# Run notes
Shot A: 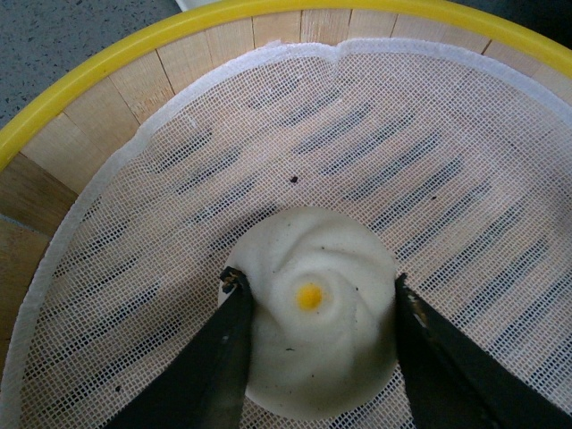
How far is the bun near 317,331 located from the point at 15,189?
3.6 inches
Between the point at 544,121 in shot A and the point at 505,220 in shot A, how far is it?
1.5 inches
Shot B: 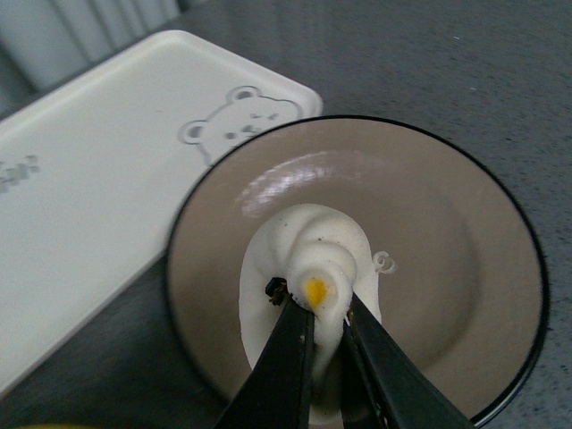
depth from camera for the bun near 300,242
3.6 inches
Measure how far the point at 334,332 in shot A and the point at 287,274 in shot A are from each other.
0.7 inches
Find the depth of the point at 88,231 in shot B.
11.4 inches
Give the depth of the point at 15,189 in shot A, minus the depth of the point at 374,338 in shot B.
1.0 inches
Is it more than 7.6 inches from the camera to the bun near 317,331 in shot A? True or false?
False
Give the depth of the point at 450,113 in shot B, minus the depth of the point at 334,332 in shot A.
9.5 inches
